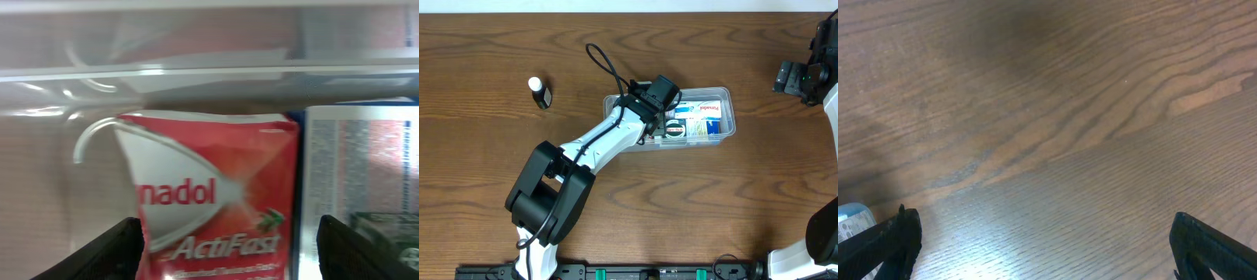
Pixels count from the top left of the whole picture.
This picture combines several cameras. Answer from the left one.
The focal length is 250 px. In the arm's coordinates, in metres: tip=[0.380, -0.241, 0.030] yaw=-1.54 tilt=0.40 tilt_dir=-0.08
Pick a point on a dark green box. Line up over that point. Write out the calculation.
Dark green box: at (408, 233)
Spot straight below the gripper: (221, 229)
Offset right in the picture: about 0.063 m
Offset up in the picture: about 0.004 m
Picture right, in the arm's axes = (cos(yaw), sin(yaw)) = (cos(-1.54), sin(-1.54)) = (0.031, -1.000)
Picture up, in the arm's axes = (-sin(yaw), cos(yaw)) = (1.000, 0.031)
Move = offset right * picture right + offset up * picture up = 0.063 * (0.031, -1.000) + 0.004 * (1.000, 0.031) = (0.006, -0.063) m
New position = tip + move = (0.380, -0.241) + (0.006, -0.063) = (0.386, -0.304) m
Length of the move = sqrt(0.006^2 + (-0.063)^2) = 0.063 m
Lined up to begin with (within 0.02 m)? 0.063 >= 0.02, so no
